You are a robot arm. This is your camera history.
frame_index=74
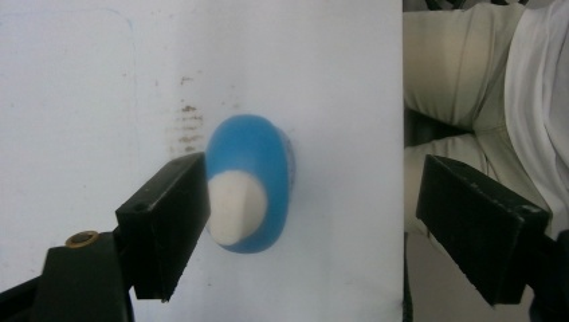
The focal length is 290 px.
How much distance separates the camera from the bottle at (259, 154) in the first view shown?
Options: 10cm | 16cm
16cm

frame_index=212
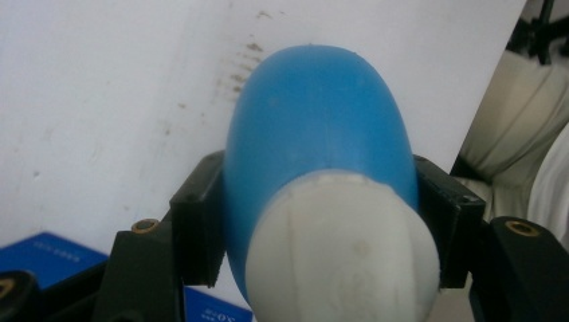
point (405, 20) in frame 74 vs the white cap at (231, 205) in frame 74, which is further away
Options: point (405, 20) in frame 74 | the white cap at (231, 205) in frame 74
point (405, 20) in frame 74

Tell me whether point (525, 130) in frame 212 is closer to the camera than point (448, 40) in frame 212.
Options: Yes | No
No

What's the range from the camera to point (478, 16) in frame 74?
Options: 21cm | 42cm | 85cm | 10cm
42cm

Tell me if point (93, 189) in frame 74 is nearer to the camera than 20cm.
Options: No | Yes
No

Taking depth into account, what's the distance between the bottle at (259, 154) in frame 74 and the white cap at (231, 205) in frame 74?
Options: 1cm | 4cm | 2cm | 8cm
4cm

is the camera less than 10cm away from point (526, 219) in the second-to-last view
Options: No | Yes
Yes

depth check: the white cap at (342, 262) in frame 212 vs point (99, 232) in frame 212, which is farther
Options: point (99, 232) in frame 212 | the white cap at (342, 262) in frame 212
point (99, 232) in frame 212

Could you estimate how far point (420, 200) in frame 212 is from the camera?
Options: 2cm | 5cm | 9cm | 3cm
9cm

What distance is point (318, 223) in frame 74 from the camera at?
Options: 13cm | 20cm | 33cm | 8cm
33cm

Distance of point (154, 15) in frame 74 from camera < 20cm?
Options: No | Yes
No

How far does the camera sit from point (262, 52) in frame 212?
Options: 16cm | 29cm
29cm

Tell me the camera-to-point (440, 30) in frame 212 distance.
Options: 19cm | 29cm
29cm

